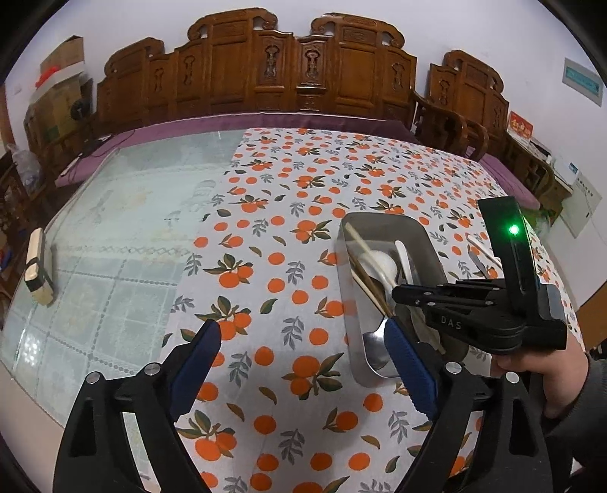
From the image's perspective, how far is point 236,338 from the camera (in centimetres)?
23.8

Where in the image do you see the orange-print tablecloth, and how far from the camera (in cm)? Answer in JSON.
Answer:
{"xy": [304, 182], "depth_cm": 42.9}

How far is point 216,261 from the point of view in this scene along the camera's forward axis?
0.302 meters

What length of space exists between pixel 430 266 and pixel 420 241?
4.3 cm

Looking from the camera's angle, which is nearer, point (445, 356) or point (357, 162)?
point (445, 356)

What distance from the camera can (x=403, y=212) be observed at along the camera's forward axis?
0.393 metres

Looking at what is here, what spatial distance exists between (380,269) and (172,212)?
356 mm

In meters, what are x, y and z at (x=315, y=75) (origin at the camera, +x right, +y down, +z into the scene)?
(0.064, -0.979, 0.967)

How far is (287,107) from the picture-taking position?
3.530 feet

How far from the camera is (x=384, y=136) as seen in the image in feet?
3.073

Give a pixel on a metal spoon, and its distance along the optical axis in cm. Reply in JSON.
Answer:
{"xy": [376, 349], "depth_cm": 23.4}

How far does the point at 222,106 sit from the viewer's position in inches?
41.49

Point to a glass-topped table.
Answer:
[125, 212]

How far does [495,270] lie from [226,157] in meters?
0.614

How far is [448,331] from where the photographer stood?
0.454 feet

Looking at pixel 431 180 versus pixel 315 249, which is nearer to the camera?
pixel 315 249

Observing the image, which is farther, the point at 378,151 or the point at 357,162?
the point at 378,151

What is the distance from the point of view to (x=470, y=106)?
965 mm

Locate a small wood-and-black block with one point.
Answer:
[36,266]

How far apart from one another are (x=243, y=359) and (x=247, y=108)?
128.3cm

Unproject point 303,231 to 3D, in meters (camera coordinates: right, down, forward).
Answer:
(0.000, -0.039, 0.345)
